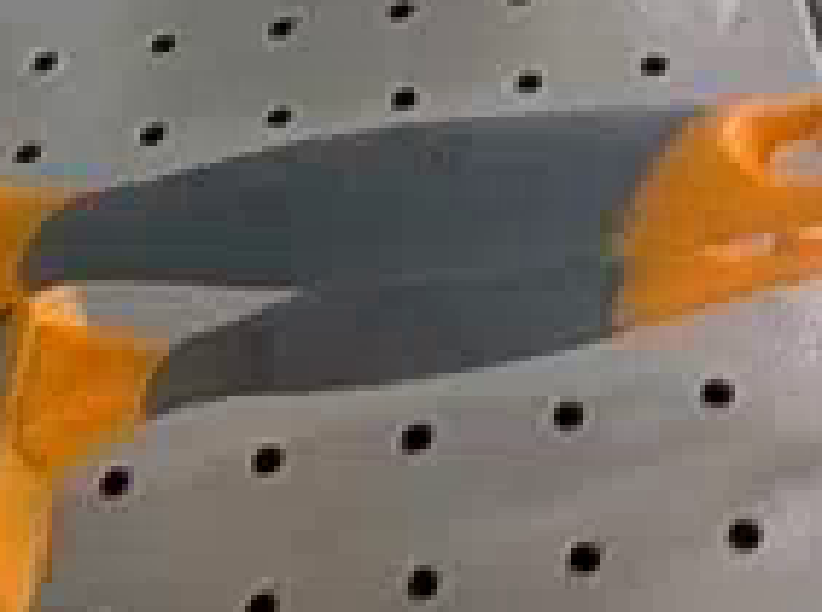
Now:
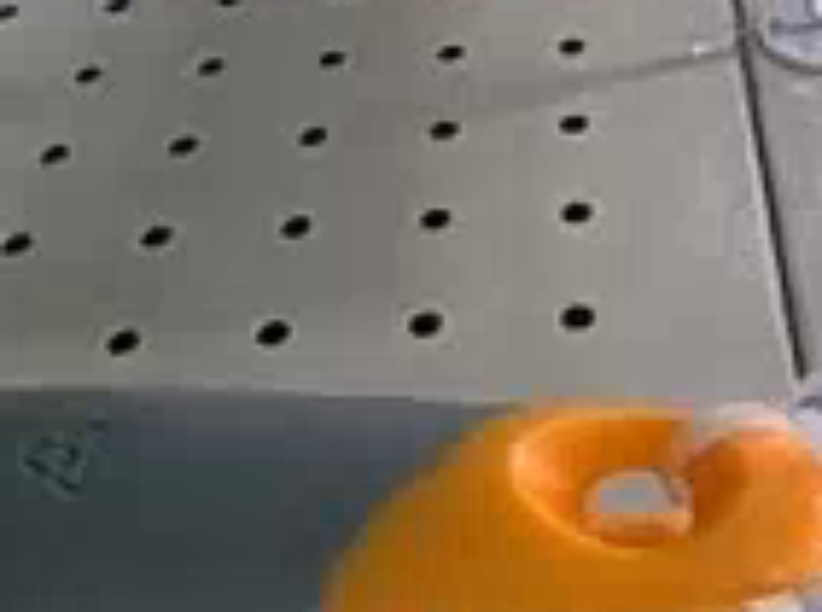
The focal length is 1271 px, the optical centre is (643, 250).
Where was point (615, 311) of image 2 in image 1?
[684, 59]
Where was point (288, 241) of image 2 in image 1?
[396, 24]
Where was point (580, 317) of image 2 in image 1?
[656, 65]
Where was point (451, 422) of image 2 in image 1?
[677, 116]
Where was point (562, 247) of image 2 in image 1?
[630, 10]
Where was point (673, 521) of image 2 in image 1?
out of view
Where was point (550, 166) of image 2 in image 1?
out of view
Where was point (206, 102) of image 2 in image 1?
out of view
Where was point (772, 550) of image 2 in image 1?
out of view
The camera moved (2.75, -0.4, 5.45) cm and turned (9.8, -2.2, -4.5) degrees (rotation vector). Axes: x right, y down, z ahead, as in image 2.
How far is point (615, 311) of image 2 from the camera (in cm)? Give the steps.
In image 1: (684, 59)
Lens distortion: small
Corrected for the turn = (684, 59) rotated by (-9.8, 2.2, 4.5) degrees = (739, 283)
Parallax in x = 739 - 615 = 124 px
Pixels from centre = 739 - 643 = 96 px
Depth = (focal length × move right - pixels from centre × move ahead) / parallax = (1271 × 2.75 - 96 × 5.45) / 124 = (3495.25 - 523.2) / 124 = 2972.05 / 124 = 24.0 cm
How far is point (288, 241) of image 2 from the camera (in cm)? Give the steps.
In image 1: (396, 24)
Lens distortion: small
Corrected for the turn = (396, 24) rotated by (-9.8, 2.2, 4.5) degrees = (460, 228)
Parallax in x = 460 - 288 = 172 px
Pixels from centre = 460 - 643 = -183 px
Depth = (focal length × move right - pixels from centre × move ahead) / parallax = (1271 × 2.75 - (-183) × 5.45) / 172 = (3495.25 - (-997.35)) / 172 = 4492.6 / 172 = 26.1 cm
